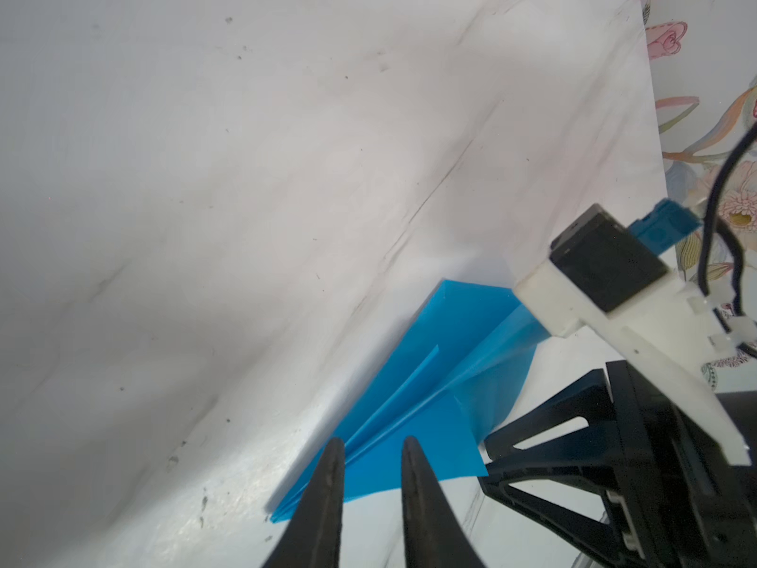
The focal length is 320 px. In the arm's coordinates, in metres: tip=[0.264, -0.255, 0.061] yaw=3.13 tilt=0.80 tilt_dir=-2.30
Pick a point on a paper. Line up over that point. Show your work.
Paper: pixel (419, 393)
Where the gripper would land: (302, 414)
Error right in the image ≈ 0.063 m
Error up in the image ≈ 0.001 m
Image right, in the arm's axes = (cos(yaw), sin(yaw)) = (cos(3.13), sin(3.13)) = (-1.000, 0.012)
Image up, in the arm's axes = (-sin(yaw), cos(yaw)) = (-0.012, -1.000)
Move = error right · image right + error up · image up = 0.063 · (-1.000, 0.012) + 0.001 · (-0.012, -1.000) = (-0.063, 0.000) m
Goal = tip + move = (0.264, -0.255) + (-0.063, 0.000) = (0.201, -0.255) m
Distance to move = √((-0.063)² + 0.000²) = 0.063 m
Lined up to begin with (within 0.02 m)? 0.063 ≥ 0.02, so no
